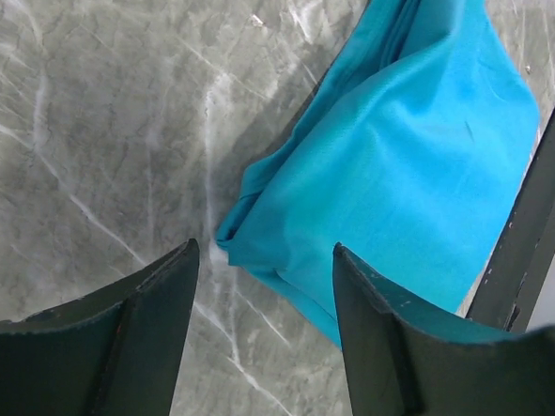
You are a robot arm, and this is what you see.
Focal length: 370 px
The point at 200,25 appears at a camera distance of 17.2 cm.
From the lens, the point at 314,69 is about 21.0 cm away.
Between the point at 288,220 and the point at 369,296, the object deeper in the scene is the point at 288,220.
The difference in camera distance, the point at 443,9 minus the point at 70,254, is 4.1 cm.
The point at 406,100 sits 20.0 cm from the camera.
